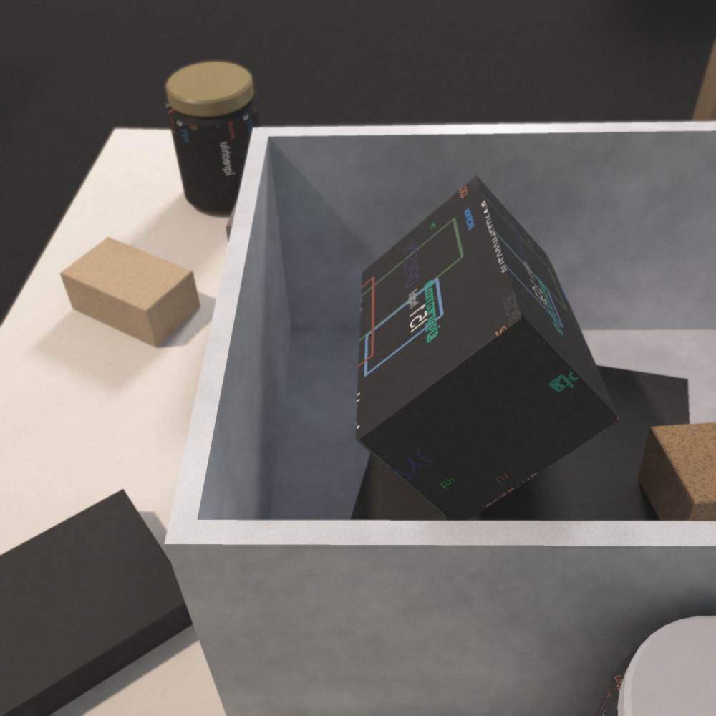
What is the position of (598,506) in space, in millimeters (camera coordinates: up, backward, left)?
(-76, -421, -124)

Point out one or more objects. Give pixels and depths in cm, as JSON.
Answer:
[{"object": "jar", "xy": [212, 131], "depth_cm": 67.4}]

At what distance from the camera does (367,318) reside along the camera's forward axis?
1.400ft

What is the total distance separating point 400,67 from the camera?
256.4 centimetres

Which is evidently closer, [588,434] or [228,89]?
[588,434]

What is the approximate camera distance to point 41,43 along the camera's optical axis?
2.756 metres

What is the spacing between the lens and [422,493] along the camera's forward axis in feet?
1.164

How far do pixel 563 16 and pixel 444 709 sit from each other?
9.253 ft

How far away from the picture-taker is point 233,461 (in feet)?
1.268

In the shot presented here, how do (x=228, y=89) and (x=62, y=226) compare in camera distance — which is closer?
(x=228, y=89)

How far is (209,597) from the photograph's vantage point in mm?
332

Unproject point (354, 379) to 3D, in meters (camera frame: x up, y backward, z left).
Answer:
(-0.015, -0.589, 0.002)

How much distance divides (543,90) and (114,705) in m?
2.333

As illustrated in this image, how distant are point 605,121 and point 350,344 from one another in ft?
6.375

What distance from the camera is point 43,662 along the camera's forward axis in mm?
423

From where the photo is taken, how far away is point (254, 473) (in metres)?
0.448

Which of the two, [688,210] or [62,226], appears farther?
[62,226]

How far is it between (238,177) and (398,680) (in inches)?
18.32
